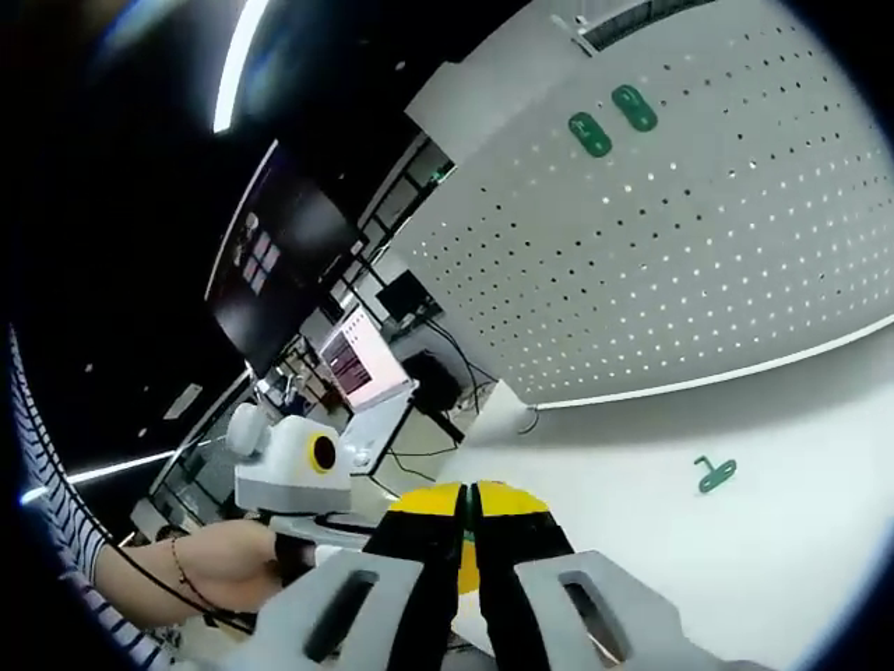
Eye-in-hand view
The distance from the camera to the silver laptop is 77.5 centimeters.
